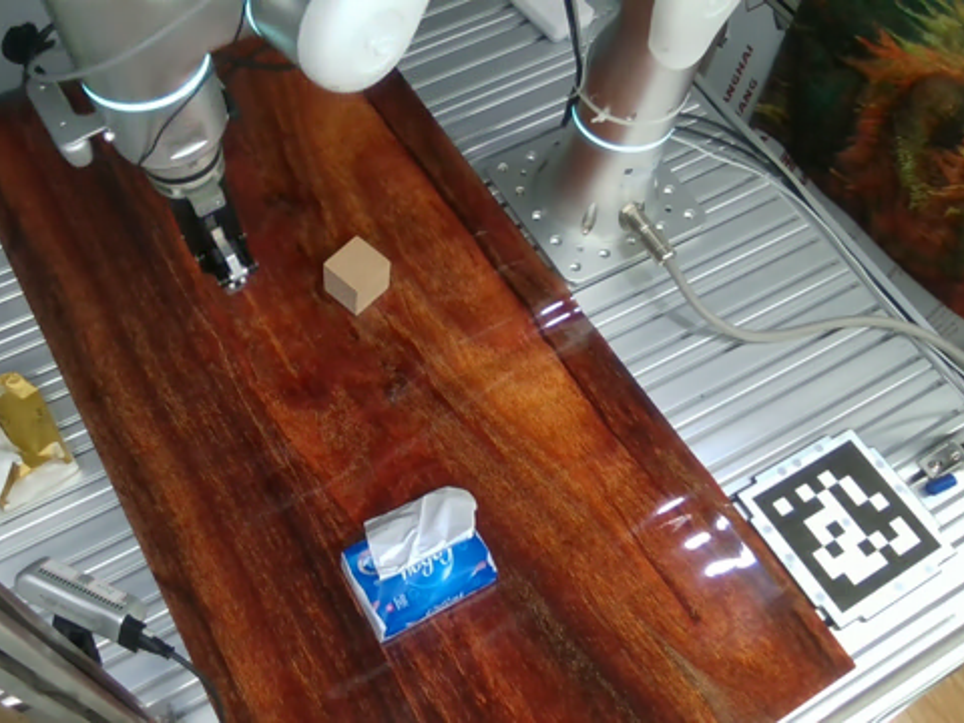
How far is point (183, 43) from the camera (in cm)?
66.6
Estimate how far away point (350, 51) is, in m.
0.623
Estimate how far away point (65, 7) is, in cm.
61.2
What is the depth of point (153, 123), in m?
0.706
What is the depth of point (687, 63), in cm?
98.0
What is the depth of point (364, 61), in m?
0.639
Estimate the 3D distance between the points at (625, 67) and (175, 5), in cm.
54.0
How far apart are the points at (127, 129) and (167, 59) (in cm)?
7.9
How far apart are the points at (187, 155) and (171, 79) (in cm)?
7.9
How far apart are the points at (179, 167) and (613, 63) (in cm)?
50.6
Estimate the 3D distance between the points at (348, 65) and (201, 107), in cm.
14.9
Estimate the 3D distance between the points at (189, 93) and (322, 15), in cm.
14.8
